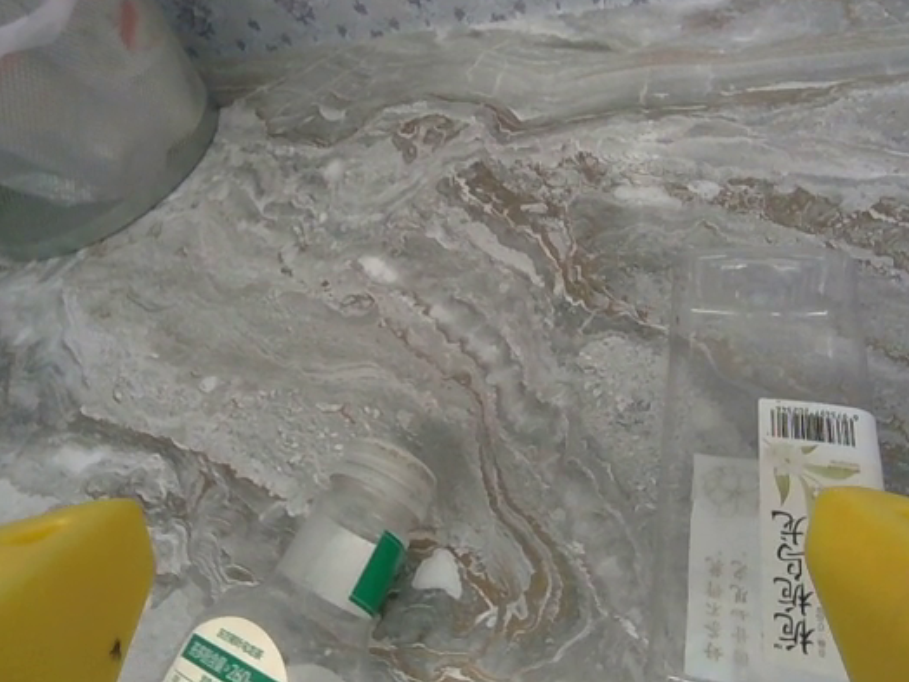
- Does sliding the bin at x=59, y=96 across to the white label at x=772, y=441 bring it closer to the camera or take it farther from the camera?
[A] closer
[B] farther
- A
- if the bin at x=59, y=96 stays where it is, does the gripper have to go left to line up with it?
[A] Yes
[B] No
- A
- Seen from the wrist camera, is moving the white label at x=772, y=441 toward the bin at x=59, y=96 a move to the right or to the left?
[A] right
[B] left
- B
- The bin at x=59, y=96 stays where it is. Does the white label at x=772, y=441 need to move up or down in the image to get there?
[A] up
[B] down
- A
